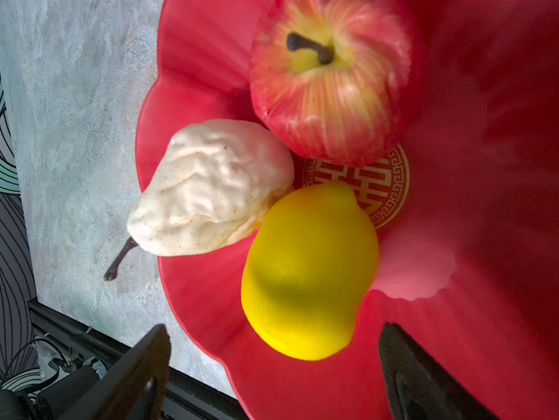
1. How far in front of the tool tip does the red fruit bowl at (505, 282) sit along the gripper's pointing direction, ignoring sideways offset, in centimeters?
About 1.8 cm
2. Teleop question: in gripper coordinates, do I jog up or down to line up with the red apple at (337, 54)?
Up
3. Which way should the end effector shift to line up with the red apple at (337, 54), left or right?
Right
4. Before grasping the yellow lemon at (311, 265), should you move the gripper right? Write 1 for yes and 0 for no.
1
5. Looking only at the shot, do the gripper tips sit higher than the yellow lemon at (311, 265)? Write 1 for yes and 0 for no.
0
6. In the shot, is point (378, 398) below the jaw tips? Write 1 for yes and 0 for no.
1
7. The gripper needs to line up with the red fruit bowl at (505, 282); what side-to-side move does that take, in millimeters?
Right 97 mm
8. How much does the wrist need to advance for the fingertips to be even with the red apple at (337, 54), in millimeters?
About 28 mm
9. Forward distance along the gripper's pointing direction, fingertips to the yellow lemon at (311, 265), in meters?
About 0.016 m
